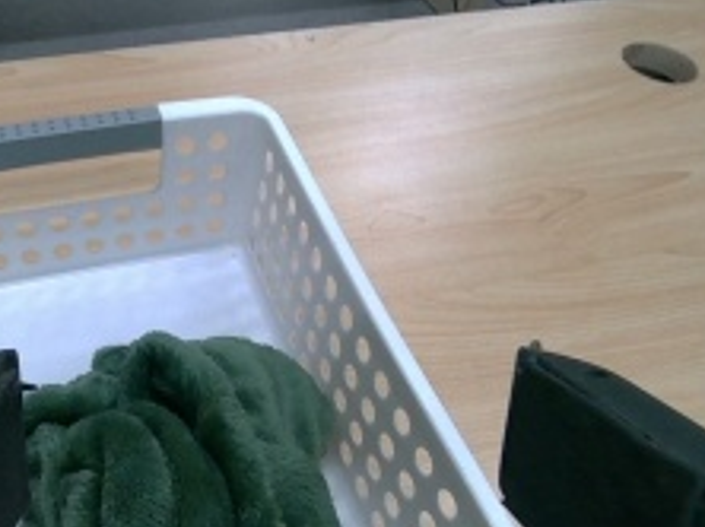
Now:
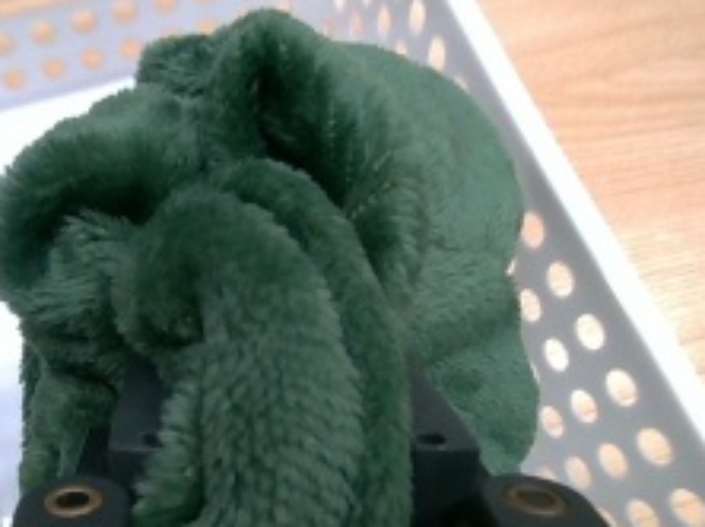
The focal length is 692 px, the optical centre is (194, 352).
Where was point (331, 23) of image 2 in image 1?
[251, 238]
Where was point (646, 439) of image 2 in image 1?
out of view
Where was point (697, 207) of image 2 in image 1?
hidden
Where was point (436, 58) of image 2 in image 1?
[317, 262]
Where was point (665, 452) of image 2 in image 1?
out of view
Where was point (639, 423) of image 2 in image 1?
out of view
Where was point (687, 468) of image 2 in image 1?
out of view
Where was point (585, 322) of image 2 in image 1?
[422, 454]
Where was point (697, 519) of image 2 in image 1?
out of view
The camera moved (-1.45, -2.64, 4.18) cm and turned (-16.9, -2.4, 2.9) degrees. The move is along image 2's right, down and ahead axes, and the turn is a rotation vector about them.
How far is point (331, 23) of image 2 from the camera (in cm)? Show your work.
In image 1: (251, 238)
Lens distortion: small
Corrected for the turn = (251, 238) rotated by (16.9, 2.4, -2.9) degrees = (276, 6)
Shift in x = 276 − 331 = -55 px
Pixels from centre = 276 − 194 = 82 px
Depth = (focal length × move right − pixels from centre × move ahead) / shift = (692 × (-1.45) − 82 × 4.18) / (-55) = (-1003.4 − 342.76) / (-55) = -1346.16 / (-55) = 24.5 cm
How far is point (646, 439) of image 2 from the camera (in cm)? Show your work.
In image 1: out of view, so can't triangulate
Estimated depth ≈ 15.0 cm
